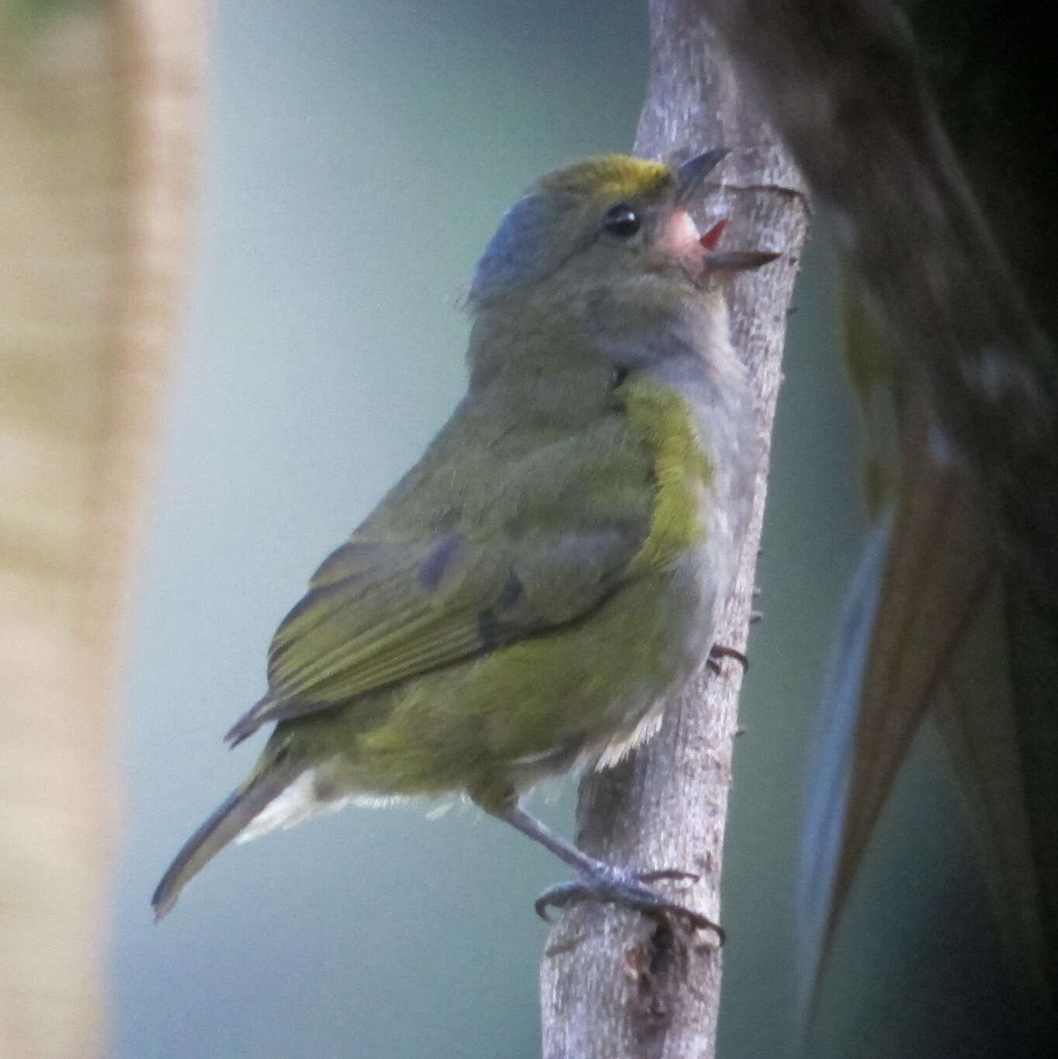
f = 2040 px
(1) 85 mm of clearance, enough for the bird located at (528, 539)? Answer yes or no.
Solution: yes
(2) Figure out the length of the bird located at (528, 539). Use millimeters.
Solution: 103 mm
(3) Please report the distance between the lens and the bird located at (528, 539). Use millimeters.
Solution: 221 mm
